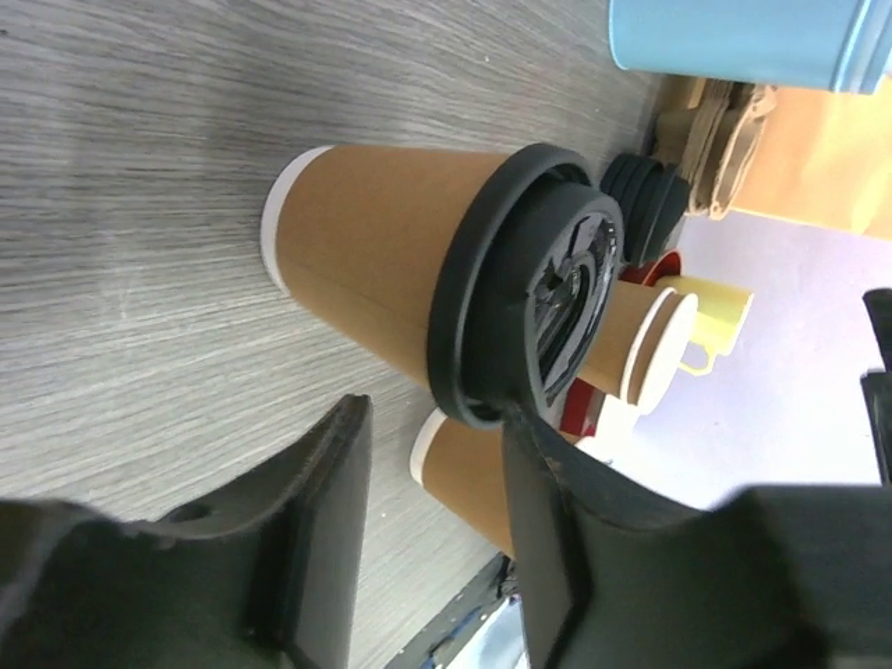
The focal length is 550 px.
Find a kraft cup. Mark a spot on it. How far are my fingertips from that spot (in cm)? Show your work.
Where the fingertips would meet: at (434, 404), depth ≈ 14.9 cm
Kraft cup: at (633, 358), depth ≈ 34.0 cm
Ahead = object depth - fingertip depth = 34.0 - 14.9 = 19.1 cm
Right of the fingertips ≈ 11.9 cm
Down from the fingertips ≈ -0.5 cm
Straight-line distance = sqrt(ahead^2 + right^2 + down^2) = sqrt(19.1^2 + 11.9^2 + (-0.5)^2) = 22.5 cm
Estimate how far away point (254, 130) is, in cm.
17.6
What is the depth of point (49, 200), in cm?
13.7
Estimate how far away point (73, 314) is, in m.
0.151
